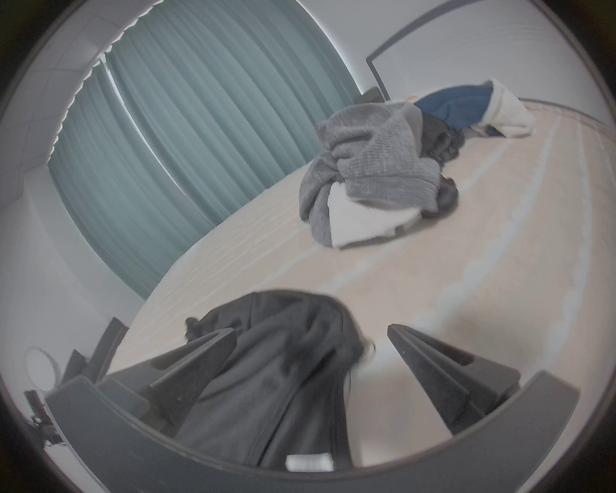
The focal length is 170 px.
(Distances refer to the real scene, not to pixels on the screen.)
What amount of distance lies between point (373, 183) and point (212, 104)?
4.854 feet

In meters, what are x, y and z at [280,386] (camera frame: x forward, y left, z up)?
(0.090, 0.018, -0.093)

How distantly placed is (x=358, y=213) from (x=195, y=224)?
158.4cm

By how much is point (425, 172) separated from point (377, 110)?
0.447ft

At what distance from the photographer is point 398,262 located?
0.130m

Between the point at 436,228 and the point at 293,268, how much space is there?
162mm

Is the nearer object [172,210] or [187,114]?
[187,114]

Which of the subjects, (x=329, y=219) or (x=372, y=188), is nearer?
(x=372, y=188)

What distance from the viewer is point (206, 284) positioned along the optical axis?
329 mm

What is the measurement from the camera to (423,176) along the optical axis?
107mm

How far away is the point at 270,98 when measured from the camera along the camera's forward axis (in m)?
0.963

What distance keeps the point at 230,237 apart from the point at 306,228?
37.7 centimetres

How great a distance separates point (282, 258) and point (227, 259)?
20.9 centimetres

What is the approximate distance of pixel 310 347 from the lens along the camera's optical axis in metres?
0.103

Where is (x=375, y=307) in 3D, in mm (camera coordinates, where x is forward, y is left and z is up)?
(113, -50, -44)

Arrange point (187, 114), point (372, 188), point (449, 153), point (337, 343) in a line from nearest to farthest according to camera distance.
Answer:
point (337, 343) → point (372, 188) → point (449, 153) → point (187, 114)

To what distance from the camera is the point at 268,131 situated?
1089 millimetres

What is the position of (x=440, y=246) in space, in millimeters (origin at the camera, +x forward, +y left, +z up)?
(117, -111, 0)

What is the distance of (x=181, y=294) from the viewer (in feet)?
1.287

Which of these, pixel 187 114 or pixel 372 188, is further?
pixel 187 114

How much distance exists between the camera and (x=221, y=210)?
1310 mm

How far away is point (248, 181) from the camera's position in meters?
1.243

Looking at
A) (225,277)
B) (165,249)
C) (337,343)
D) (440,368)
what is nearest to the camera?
(440,368)
